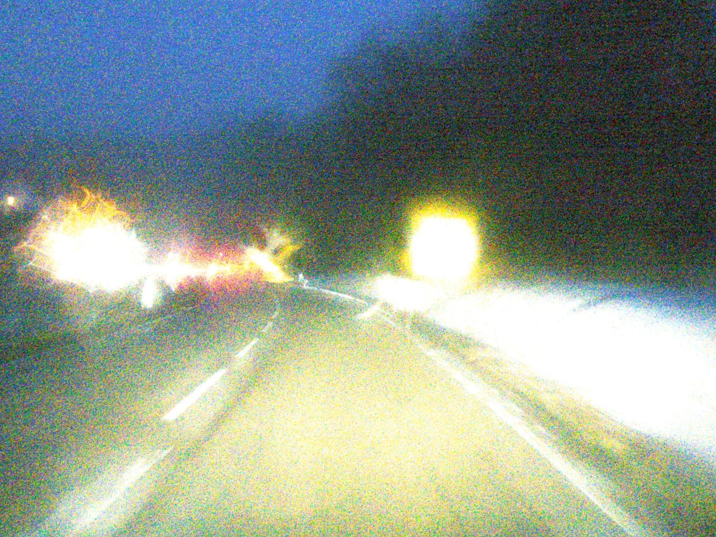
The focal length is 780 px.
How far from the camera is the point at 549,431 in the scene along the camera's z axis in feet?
25.0

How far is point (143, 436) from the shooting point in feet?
23.9

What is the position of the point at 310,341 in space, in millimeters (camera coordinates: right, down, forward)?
(-1056, 1549, 17507)

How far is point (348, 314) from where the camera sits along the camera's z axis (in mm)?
27194

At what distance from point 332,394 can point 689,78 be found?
9.52m

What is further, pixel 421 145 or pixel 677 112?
pixel 421 145

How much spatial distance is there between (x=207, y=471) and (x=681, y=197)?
43.7 feet

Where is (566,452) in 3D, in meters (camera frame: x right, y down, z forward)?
(1.82, 1.53, 6.82)

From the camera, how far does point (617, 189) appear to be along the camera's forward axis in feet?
68.6

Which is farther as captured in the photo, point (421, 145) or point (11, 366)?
point (421, 145)

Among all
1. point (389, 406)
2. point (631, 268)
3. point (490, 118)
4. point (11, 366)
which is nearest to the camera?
point (389, 406)

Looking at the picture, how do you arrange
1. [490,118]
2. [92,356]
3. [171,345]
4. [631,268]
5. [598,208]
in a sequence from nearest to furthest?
[92,356], [171,345], [631,268], [598,208], [490,118]

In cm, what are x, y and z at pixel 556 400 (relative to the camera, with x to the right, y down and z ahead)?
(226, 144, 892)

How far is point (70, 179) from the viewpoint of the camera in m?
57.9

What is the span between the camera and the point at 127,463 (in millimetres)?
6180

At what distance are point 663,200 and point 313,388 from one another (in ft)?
32.6

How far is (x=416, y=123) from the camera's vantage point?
26710 millimetres

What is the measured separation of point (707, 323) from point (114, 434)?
23.8ft

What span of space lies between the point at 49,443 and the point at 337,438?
2627 mm

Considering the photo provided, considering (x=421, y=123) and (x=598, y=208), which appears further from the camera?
(x=421, y=123)

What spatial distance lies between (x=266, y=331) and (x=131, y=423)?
40.8ft

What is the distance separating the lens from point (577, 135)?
22.8 m

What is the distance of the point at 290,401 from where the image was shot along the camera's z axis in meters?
9.36
